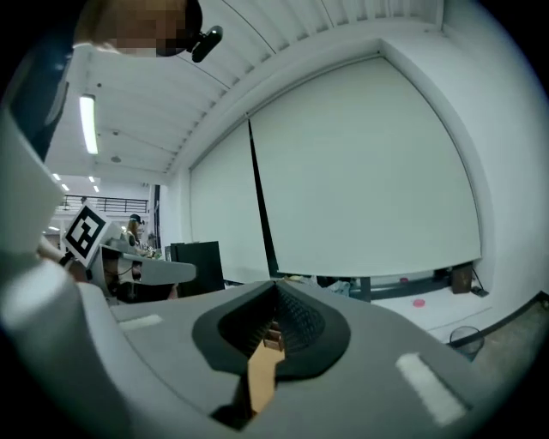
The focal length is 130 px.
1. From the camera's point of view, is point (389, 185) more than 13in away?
Yes.
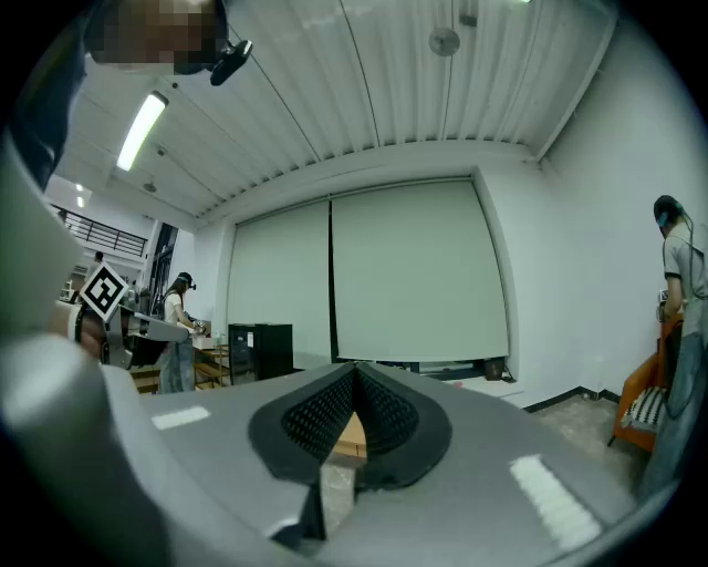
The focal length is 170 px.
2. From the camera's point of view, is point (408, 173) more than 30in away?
Yes.
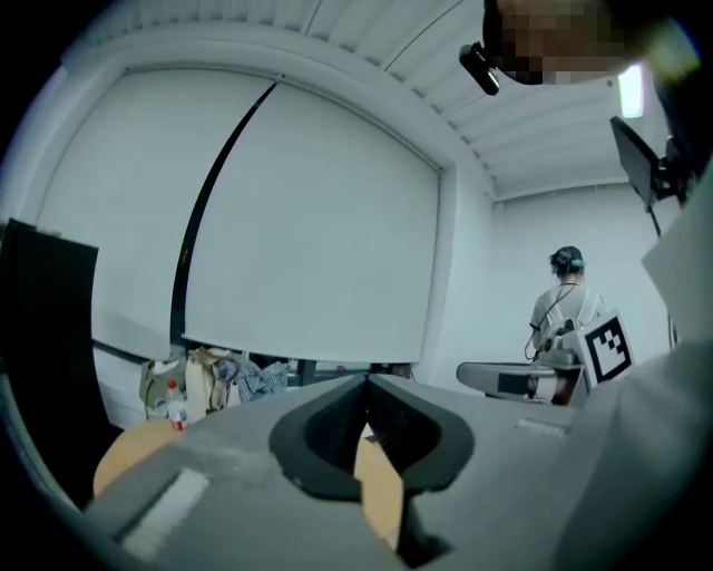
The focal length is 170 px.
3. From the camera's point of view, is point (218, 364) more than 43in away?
No.
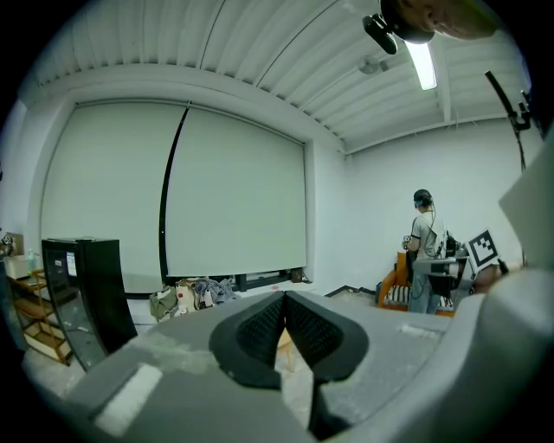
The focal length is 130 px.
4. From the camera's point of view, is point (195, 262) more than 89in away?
No.
